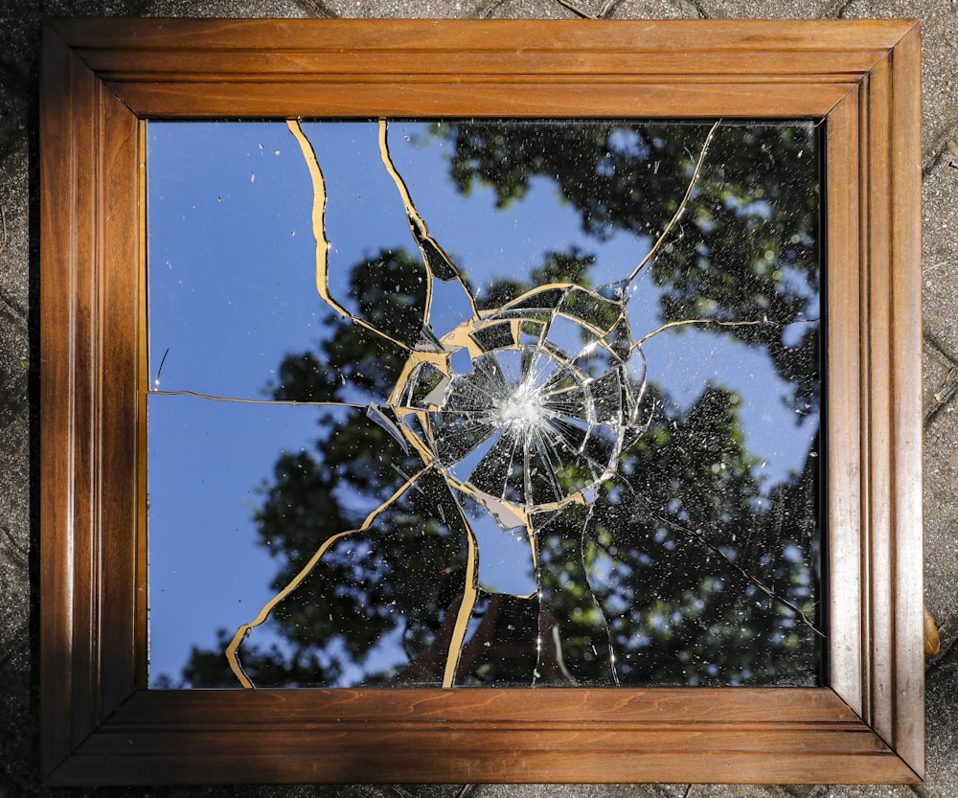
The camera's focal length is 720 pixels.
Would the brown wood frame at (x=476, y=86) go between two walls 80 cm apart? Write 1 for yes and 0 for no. 1
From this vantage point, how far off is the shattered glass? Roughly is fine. 54 cm.
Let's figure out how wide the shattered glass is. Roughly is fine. 50 cm.
